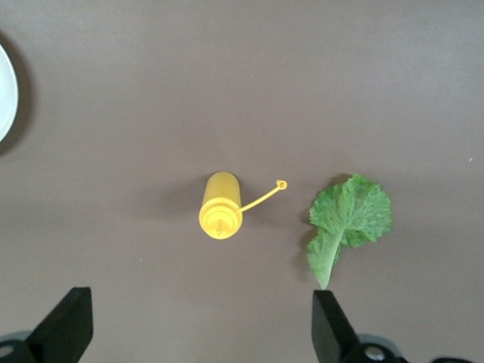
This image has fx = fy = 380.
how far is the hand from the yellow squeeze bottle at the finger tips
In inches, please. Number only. 9.4
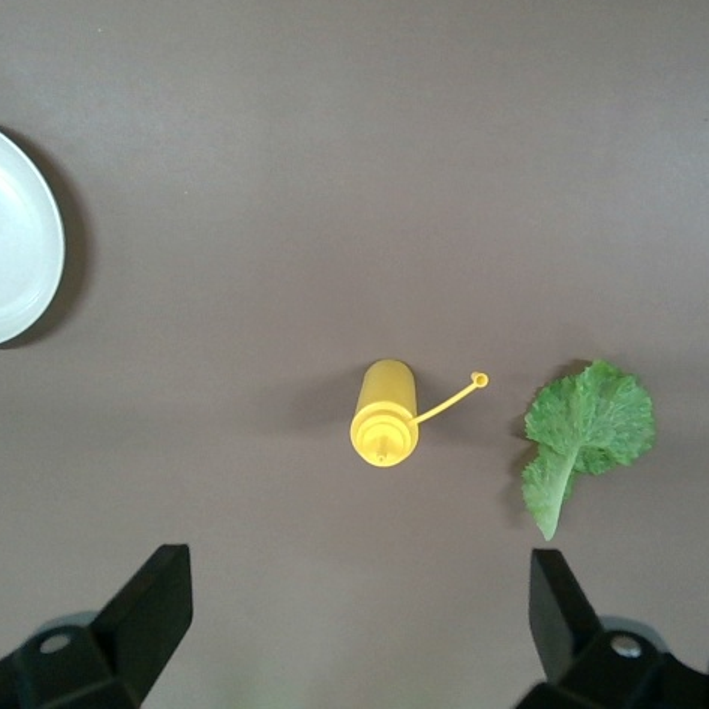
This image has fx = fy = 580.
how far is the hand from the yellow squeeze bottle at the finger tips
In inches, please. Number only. 9.0
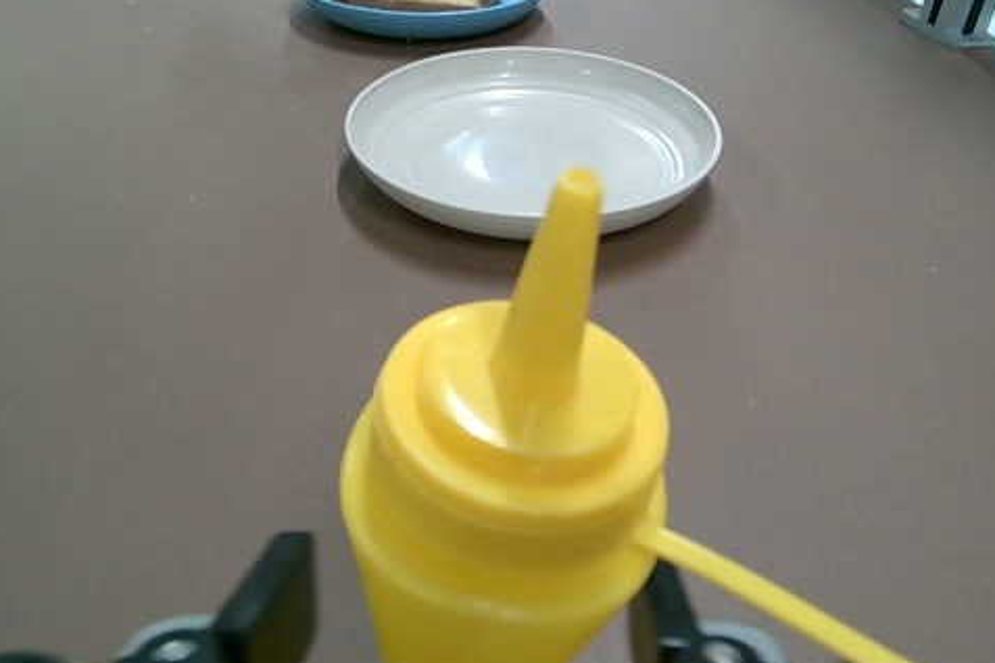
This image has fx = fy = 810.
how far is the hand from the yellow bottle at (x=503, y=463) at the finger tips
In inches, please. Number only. 3.3
